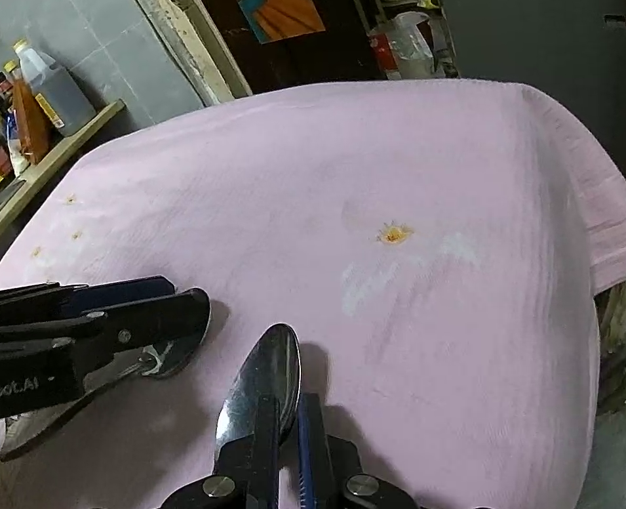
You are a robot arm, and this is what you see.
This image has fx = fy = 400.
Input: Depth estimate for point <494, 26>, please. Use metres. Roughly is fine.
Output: 0.68 metres
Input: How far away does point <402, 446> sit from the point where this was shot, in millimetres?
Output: 105 millimetres
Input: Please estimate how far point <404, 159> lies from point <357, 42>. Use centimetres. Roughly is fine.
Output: 126 centimetres
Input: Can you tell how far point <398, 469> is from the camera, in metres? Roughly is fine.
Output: 0.10 metres
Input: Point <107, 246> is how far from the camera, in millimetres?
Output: 257 millimetres
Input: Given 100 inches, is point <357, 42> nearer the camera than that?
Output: Yes
